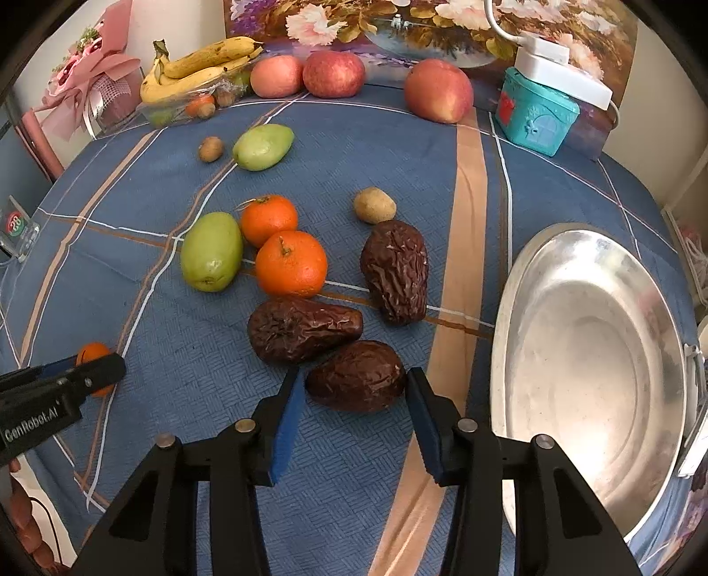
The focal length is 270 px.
1. What's the camera depth reading for the spot at pixel <209, 254>? Answer in a sentence.
From the lens, the spot at pixel <209, 254> is about 5.3 in away.
2. What's the z-distance of the spot at pixel <540, 148> from the camera? Answer in a sentence.
The spot at pixel <540, 148> appears at a camera distance of 8.7 in.
3. If you measured straight from the spot at pixel <442, 138> to the spot at pixel <209, 254> with a ruler, what would you get? Answer in a sentence.
Measured point to point, the spot at pixel <442, 138> and the spot at pixel <209, 254> are 8.8 in apart.
4. Would you say the spot at pixel <237, 367> or the spot at pixel <361, 95> is farther from the camera? Answer in a sentence.
Between the spot at pixel <237, 367> and the spot at pixel <361, 95>, the object deeper in the scene is the spot at pixel <361, 95>.
5. From the camera's point of view, is the spot at pixel <522, 261> or the spot at pixel <442, 138> farther away? Answer in a sentence.
As for the spot at pixel <442, 138> and the spot at pixel <522, 261>, the farther away is the spot at pixel <442, 138>.
6. What's the camera depth reading for the spot at pixel <182, 204>? Answer in a sentence.
In camera coordinates, the spot at pixel <182, 204> has a depth of 7.5 in.
7. What is the Euclidean distance between the spot at pixel <361, 95> and the spot at pixel <540, 148>? Answer in a sentence.
A straight line from the spot at pixel <361, 95> to the spot at pixel <540, 148> would be 8.8 in long.
